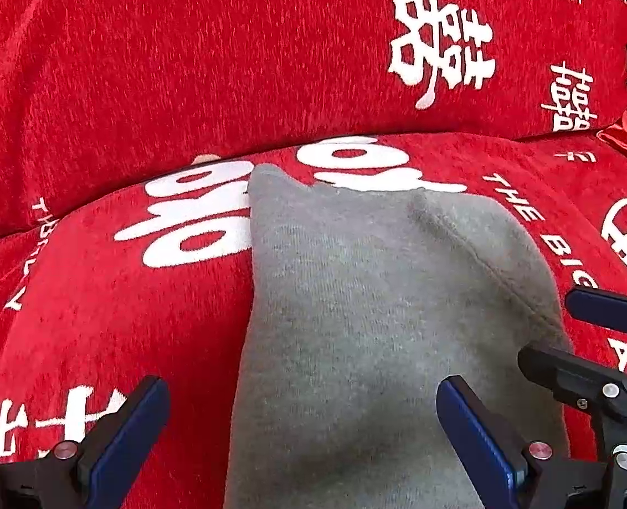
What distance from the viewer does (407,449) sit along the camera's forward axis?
5.08 inches

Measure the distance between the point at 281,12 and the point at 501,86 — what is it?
347 mm

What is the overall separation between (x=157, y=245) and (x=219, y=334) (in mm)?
133

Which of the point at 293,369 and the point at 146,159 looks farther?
the point at 146,159

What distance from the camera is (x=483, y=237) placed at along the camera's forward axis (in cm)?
22.1

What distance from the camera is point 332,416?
0.14 m

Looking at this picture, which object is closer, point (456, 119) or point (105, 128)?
point (105, 128)

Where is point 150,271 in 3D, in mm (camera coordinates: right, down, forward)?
(-149, 13, 289)

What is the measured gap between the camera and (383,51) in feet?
1.20

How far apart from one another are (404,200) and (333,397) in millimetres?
186

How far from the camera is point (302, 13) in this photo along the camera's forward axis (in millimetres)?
320

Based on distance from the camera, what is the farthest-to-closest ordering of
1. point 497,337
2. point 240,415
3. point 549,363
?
1. point 497,337
2. point 240,415
3. point 549,363

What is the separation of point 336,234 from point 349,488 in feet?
0.49

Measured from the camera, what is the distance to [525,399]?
141mm

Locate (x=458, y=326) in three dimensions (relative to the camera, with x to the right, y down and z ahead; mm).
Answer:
(79, 38, 171)

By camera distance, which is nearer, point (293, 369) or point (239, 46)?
point (293, 369)

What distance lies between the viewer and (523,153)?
474 millimetres

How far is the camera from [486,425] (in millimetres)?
77

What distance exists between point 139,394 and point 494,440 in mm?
105

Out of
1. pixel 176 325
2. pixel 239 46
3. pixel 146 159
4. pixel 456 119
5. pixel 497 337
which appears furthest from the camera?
pixel 456 119

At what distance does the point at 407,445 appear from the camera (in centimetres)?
13.0

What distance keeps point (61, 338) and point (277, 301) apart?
0.722ft

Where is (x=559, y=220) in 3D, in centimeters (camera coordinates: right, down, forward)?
(30.0, -4.7, 33.9)
